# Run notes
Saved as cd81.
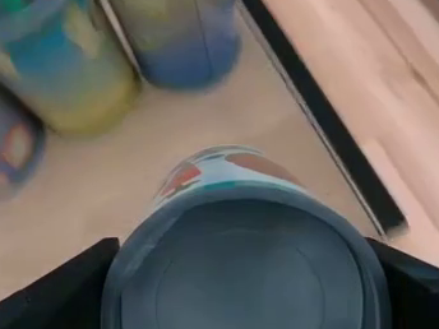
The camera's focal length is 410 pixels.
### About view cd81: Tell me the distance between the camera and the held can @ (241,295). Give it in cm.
The held can @ (241,295) sits about 8.4 cm away.

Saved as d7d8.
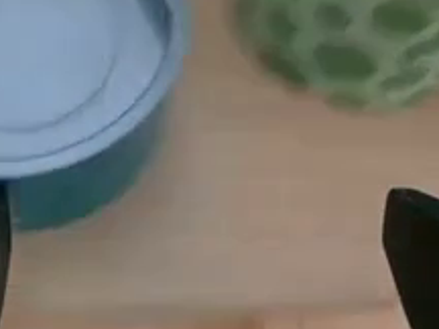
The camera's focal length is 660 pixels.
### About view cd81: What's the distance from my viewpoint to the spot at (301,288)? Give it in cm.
8.5 cm.

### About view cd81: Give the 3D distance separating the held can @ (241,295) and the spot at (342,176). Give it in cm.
~15.5 cm

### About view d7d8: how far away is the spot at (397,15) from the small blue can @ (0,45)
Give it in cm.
Around 7.3 cm, point to point.

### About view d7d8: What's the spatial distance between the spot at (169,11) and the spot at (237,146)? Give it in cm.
approx 4.4 cm

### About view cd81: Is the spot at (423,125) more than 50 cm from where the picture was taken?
Nope.

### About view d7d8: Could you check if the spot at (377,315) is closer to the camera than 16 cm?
Nope.

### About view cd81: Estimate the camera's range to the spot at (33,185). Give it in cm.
It's about 24.7 cm away.

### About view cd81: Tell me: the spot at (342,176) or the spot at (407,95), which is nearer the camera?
the spot at (342,176)

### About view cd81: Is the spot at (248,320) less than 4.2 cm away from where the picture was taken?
Nope.

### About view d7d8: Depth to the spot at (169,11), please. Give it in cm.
About 11.4 cm.

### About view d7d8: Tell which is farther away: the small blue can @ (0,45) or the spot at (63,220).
Looks like the spot at (63,220).

